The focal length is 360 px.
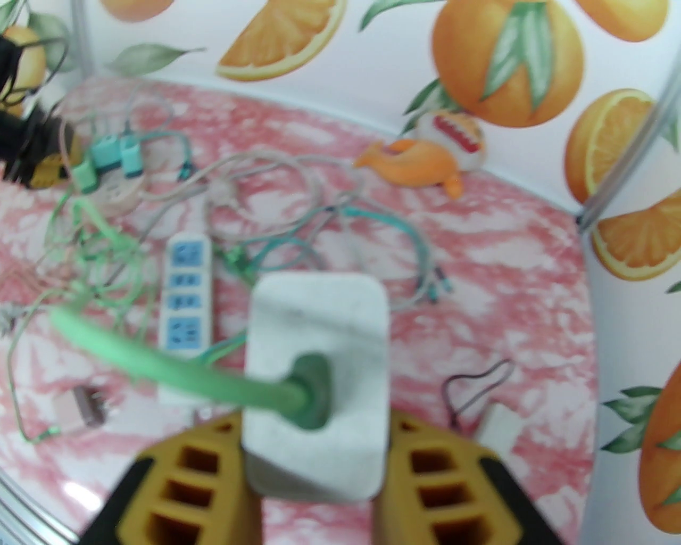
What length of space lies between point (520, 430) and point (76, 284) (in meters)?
0.525

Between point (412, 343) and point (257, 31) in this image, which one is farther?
point (257, 31)

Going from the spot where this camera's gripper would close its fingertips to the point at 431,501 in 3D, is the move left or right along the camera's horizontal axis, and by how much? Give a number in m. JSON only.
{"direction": "right", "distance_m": 0.021}

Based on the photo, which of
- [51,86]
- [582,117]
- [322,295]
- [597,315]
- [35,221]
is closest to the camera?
[322,295]

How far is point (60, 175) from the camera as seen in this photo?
34.2 cm

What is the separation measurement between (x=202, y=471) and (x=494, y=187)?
2.002 ft

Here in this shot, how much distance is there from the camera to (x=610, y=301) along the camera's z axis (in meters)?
0.455

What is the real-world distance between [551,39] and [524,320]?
43.3cm

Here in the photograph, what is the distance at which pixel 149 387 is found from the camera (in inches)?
11.73

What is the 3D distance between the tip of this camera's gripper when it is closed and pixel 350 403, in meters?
0.026

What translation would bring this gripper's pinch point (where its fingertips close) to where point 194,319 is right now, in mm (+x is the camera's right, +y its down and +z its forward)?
(-120, 8, 228)

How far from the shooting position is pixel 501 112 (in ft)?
1.652

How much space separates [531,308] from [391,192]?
260 millimetres

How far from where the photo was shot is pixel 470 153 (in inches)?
18.75

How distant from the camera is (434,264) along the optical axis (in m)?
0.433

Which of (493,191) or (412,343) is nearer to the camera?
(412,343)

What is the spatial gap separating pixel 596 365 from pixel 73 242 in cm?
75.0

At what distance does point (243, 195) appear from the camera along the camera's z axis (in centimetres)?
45.2

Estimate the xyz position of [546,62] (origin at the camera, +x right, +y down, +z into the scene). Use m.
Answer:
(0.362, -0.311, 0.400)

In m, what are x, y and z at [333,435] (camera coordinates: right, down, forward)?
(0.003, 0.038, 0.069)

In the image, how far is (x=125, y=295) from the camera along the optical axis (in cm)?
34.7

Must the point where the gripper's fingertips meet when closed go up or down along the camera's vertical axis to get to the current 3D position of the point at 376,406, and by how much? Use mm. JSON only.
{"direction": "up", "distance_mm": 17}

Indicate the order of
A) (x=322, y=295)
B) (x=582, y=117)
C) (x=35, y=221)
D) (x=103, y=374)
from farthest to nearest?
1. (x=582, y=117)
2. (x=35, y=221)
3. (x=103, y=374)
4. (x=322, y=295)

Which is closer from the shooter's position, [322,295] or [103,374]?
[322,295]

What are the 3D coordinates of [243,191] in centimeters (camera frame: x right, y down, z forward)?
(-9.9, -8.8, 45.7)

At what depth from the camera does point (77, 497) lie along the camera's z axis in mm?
212

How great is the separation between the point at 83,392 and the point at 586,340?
638 mm
